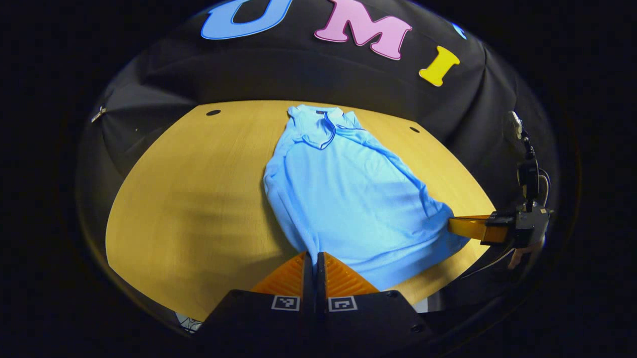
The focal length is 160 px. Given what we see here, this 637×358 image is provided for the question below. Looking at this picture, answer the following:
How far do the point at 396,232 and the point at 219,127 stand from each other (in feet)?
1.57

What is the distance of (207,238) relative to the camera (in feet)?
0.53

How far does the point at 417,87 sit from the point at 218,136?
2.633ft

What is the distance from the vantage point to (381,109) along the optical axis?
25.58 inches

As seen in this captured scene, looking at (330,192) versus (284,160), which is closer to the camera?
(330,192)

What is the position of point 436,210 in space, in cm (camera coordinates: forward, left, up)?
(22.7, -20.8, -6.2)

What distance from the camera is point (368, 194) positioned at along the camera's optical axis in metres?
0.25

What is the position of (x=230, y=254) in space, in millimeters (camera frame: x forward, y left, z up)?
(155, 106, -102)

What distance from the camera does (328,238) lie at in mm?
180

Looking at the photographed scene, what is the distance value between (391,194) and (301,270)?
216 mm

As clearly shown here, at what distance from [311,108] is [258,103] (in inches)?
8.01

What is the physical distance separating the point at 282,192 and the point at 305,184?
5.4 cm

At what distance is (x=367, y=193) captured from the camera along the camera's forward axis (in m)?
0.25

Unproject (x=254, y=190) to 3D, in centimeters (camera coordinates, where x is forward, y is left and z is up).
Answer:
(23.4, 9.7, -1.9)

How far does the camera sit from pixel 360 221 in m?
0.21

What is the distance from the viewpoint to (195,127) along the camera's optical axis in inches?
13.92

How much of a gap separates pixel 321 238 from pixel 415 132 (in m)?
0.66

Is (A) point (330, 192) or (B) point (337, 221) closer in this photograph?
(B) point (337, 221)

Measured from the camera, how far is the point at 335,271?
0.320ft

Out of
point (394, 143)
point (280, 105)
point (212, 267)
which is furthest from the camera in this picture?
point (280, 105)

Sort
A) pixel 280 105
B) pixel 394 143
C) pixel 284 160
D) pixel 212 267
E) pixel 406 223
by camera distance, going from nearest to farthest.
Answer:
1. pixel 212 267
2. pixel 406 223
3. pixel 284 160
4. pixel 394 143
5. pixel 280 105

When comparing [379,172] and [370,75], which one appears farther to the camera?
[370,75]

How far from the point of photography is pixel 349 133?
39.6 centimetres
